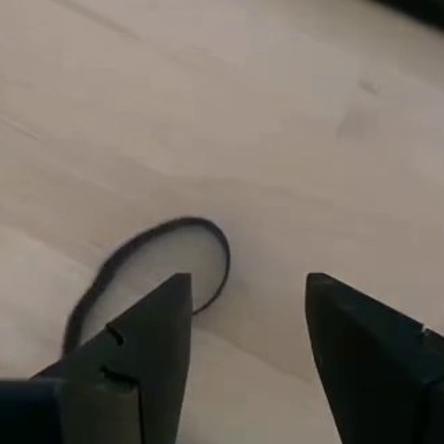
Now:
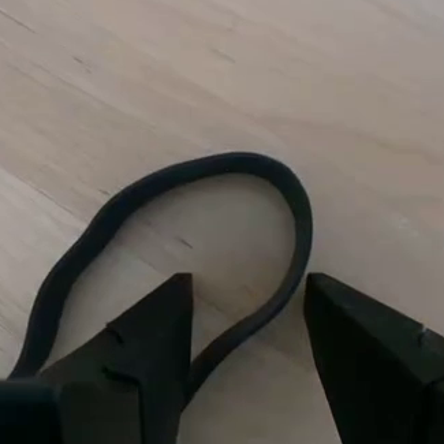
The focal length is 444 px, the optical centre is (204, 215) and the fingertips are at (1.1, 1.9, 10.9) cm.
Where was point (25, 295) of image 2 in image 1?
[57, 323]
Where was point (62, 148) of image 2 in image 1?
[68, 218]
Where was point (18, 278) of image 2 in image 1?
[50, 310]
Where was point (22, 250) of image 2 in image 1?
[48, 290]
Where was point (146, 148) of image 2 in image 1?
[129, 214]
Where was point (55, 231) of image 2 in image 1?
[69, 276]
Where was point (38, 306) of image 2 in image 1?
[66, 328]
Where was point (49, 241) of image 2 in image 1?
[66, 283]
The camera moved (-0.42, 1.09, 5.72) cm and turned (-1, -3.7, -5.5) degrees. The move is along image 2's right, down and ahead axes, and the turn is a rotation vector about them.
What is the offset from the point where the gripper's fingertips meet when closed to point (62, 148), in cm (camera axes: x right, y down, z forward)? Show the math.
In image 1: (68, 218)
Lens distortion: small
Corrected for the turn = (68, 218) rotated by (1, 3.7, 5.5) degrees = (99, 199)
Shift in y = 199 - 148 = 51 px
Pixels from centre = 199 - 215 = -16 px
Depth = (focal length · move down - pixels from centre · move ahead) / shift = (444 · 1.09 - (-16) · 5.72) / 51 = (483.96 - (-91.52)) / 51 = 575.48 / 51 = 11.3 cm
Right of the camera = (x - centre x) · depth / focal length = (62 - 204) · 11.3 / 444 = -3.6 cm
Down from the camera = (y - centre y) · depth / focal length = (148 - 215) · 11.3 / 444 = -1.7 cm
Offset = (right, down, depth) - fingertips = (-3.6, -1.7, 11.3) - (1.1, 1.9, 10.9) = (-4.7, -3.6, 0.4) cm
Between the fingers? no
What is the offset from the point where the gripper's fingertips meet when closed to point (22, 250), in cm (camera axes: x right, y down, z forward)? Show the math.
In image 1: (48, 290)
Lens distortion: small
Corrected for the turn = (48, 290) rotated by (1, 3.7, 5.5) degrees = (74, 267)
Shift in x = 74 - 22 = 52 px
Pixels from centre = 74 - 204 = -130 px
Depth = (focal length · move right - pixels from centre · move ahead) / shift = (444 · (-0.42) - (-130) · 5.72) / 52 = (-186.48 - (-743.6)) / 52 = 557.12 / 52 = 10.7 cm
Right of the camera = (x - centre x) · depth / focal length = (22 - 204) · 10.7 / 444 = -4.4 cm
Down from the camera = (y - centre y) · depth / focal length = (250 - 215) · 10.7 / 444 = 0.8 cm
Offset = (right, down, depth) - fingertips = (-4.4, 0.8, 10.7) - (1.1, 1.9, 10.9) = (-5.5, -1.1, -0.2) cm
Between the fingers? no
